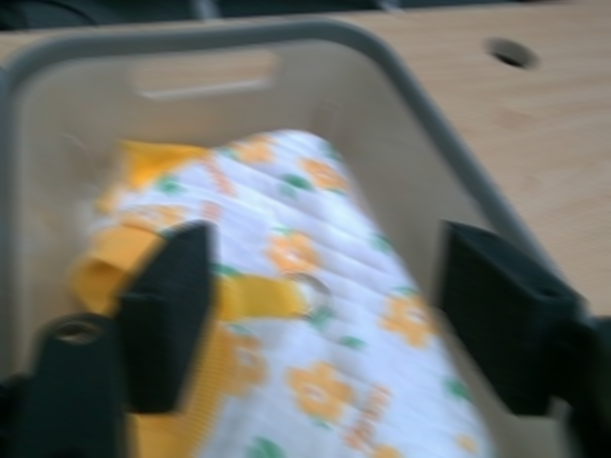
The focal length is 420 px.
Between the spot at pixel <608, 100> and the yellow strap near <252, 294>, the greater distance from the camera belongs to the spot at pixel <608, 100>.
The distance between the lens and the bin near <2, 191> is 144 mm.
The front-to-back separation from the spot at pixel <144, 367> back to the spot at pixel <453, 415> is 114 mm.
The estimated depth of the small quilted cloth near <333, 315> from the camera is 205 mm.
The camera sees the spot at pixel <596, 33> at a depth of 477 mm.
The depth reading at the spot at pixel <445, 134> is 202 mm.
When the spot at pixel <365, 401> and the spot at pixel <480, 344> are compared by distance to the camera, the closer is the spot at pixel <480, 344>.
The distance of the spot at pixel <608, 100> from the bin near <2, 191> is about 486 mm.
